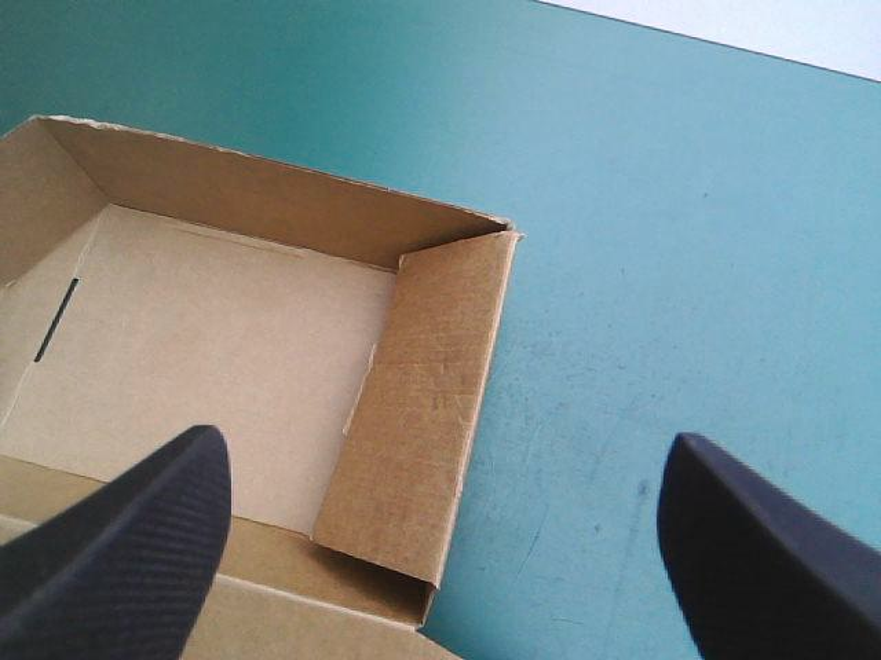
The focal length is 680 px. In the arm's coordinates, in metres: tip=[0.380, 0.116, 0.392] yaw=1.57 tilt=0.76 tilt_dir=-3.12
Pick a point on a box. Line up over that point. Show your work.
Box: pixel (307, 312)
Going straight down, the gripper lands at: (445, 538)
Gap right in the picture ≈ -0.091 m
Gap up in the picture ≈ 0.142 m
Picture right, in the arm's axes = (cos(yaw), sin(yaw)) = (cos(1.57), sin(1.57)) = (0.001, 1.000)
Picture up, in the arm's axes = (-sin(yaw), cos(yaw)) = (-1.000, 0.001)
Move = gap right × picture right + gap up × picture up = -0.091 × (0.001, 1.000) + 0.142 × (-1.000, 0.001) = (-0.142, -0.091) m
New position = tip + move = (0.380, 0.116) + (-0.142, -0.091) = (0.238, 0.025) m
Distance to move = √((-0.142)² + (-0.091)²) = 0.169 m
Already lined up (within 0.02 m)? 0.169 ≥ 0.02, so no
